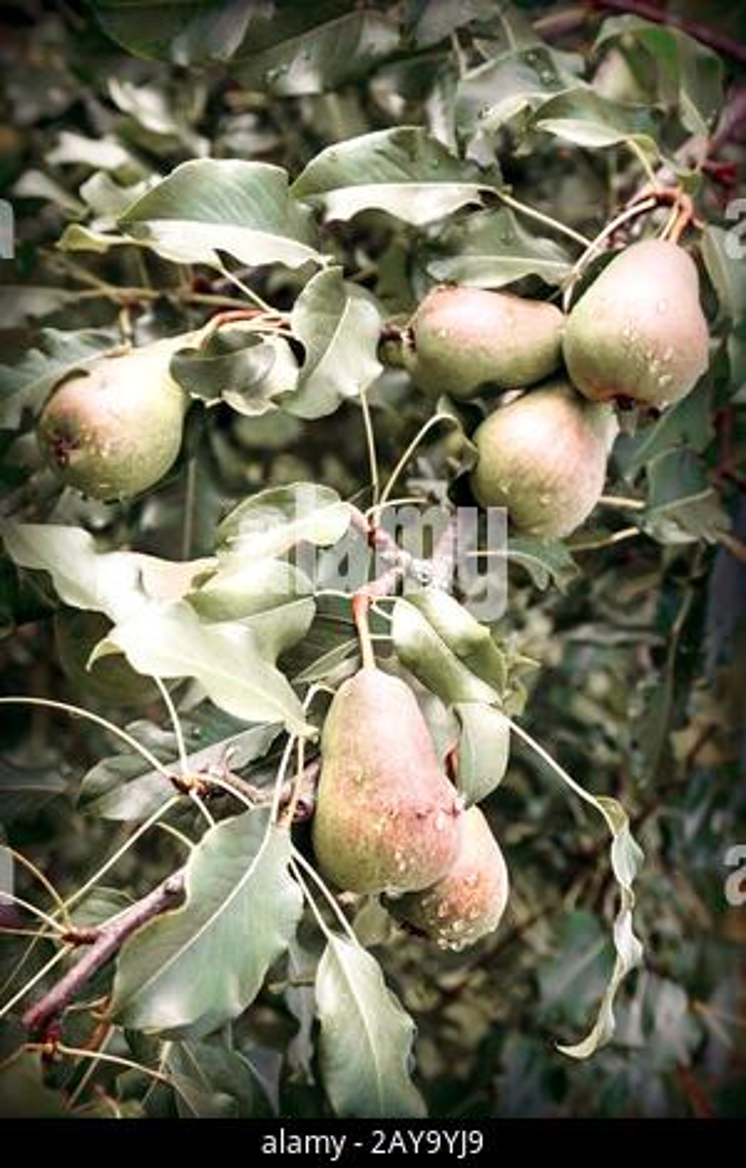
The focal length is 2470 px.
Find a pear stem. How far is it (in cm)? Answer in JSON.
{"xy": [603, 242], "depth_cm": 100.6}
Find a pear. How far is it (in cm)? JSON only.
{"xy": [381, 791], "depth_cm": 84.0}
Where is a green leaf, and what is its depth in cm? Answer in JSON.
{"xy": [625, 910], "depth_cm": 88.6}
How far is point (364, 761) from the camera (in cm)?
84.5
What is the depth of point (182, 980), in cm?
81.0
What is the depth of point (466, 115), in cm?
104.9
